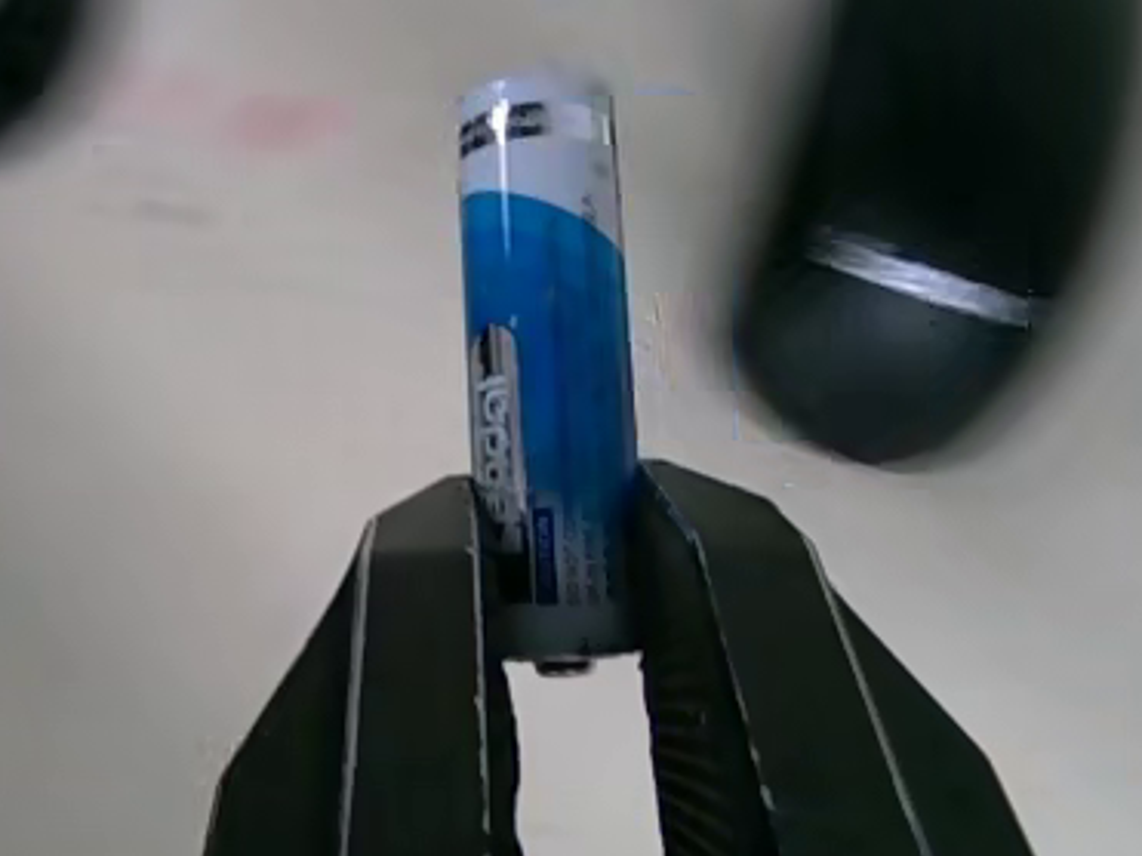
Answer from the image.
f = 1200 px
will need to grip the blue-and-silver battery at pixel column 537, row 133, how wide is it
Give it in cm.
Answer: 1.3
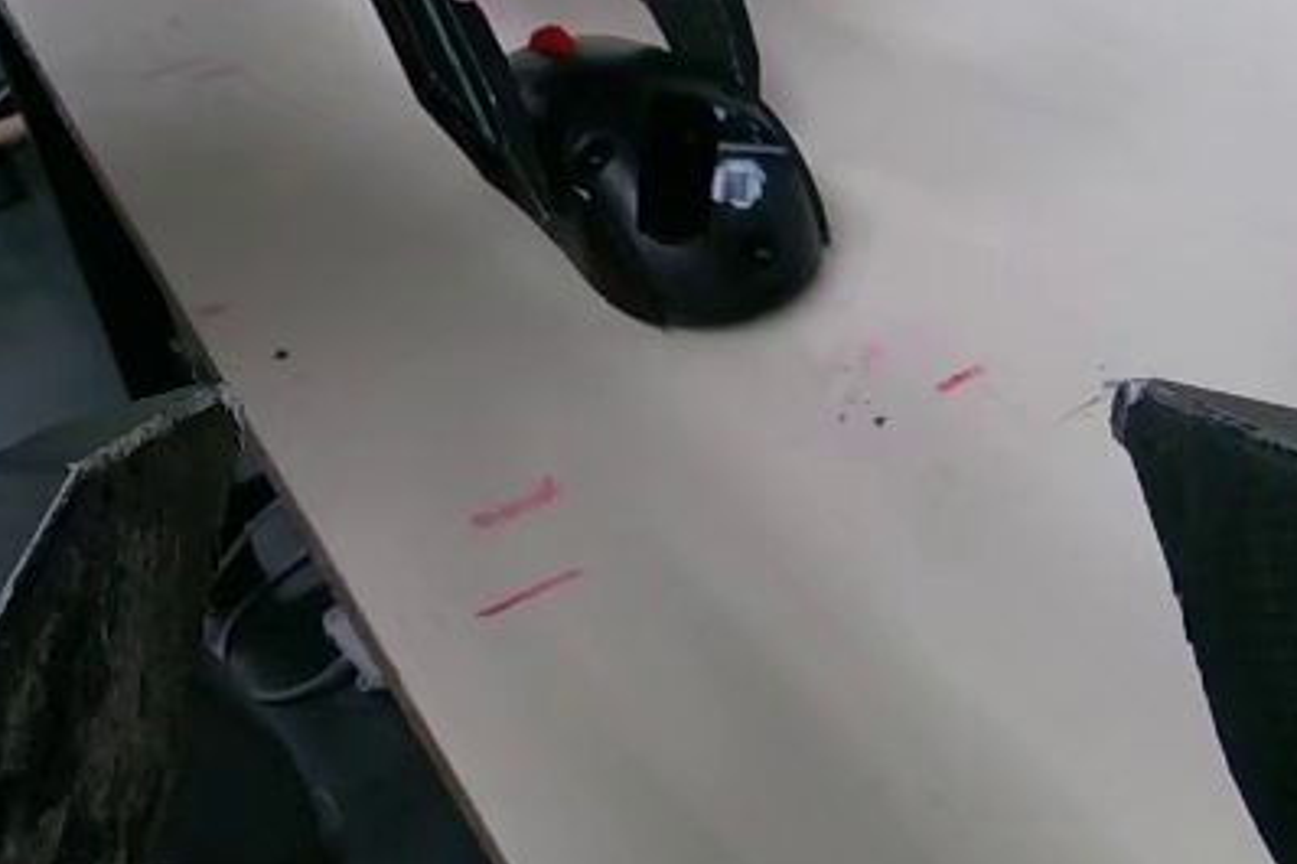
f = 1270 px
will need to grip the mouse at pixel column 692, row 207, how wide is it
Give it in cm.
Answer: 5.6
